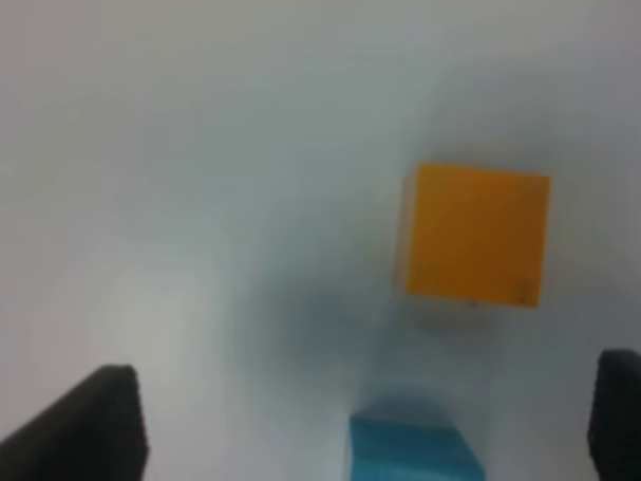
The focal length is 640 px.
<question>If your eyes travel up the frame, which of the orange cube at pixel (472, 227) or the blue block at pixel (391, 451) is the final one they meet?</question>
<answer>the orange cube</answer>
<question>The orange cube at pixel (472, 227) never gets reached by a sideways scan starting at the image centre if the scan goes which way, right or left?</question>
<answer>left</answer>
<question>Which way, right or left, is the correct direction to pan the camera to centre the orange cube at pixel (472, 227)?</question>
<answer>right</answer>
